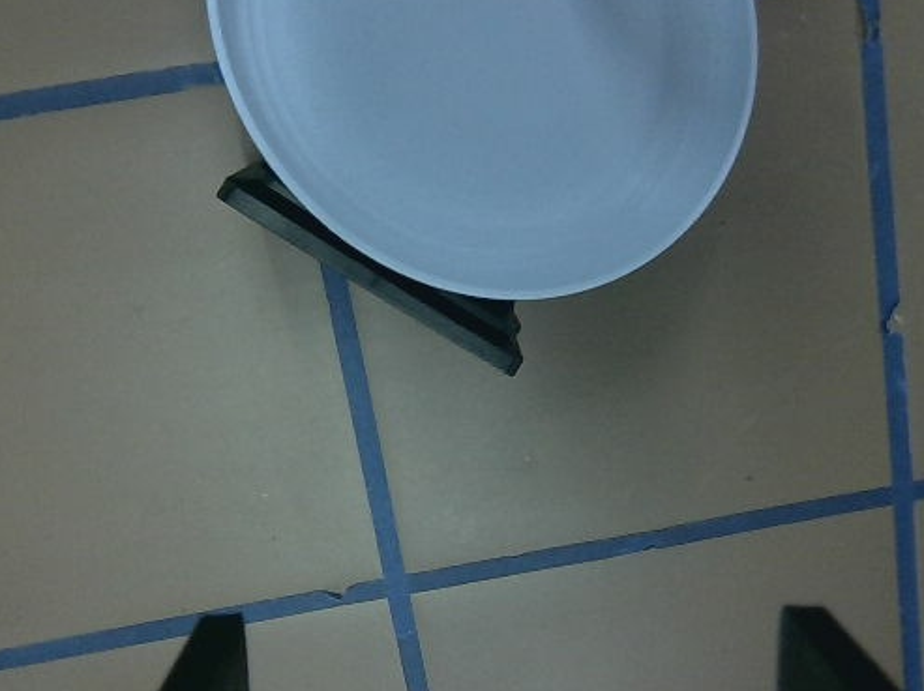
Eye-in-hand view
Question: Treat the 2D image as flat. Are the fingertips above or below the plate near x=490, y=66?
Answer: below

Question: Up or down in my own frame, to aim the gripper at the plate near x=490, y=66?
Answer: up

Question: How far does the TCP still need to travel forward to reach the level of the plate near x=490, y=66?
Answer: 19.0 centimetres

